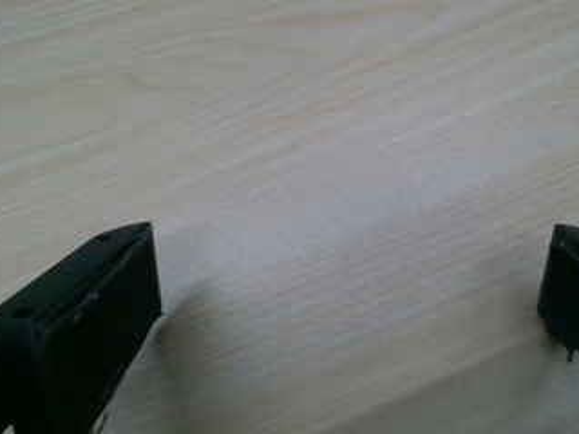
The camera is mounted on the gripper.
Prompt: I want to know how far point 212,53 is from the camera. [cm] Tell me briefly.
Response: 14.6 cm, roughly.

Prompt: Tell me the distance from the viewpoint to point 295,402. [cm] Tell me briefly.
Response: I'd say 9.2 cm.

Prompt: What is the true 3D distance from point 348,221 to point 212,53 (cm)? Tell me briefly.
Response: They're about 8.4 cm apart.

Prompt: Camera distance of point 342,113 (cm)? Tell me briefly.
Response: 12.8 cm.

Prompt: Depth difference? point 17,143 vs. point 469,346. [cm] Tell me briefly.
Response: Approximately 4.5 cm.

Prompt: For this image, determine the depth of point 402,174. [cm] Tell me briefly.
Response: Roughly 11.5 cm.

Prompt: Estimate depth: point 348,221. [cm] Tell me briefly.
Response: Looks like 11.0 cm.

